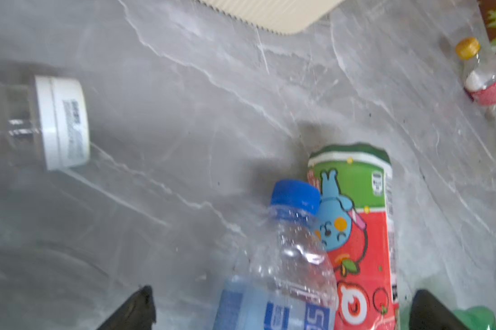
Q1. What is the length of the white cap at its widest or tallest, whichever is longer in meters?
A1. 0.037 m

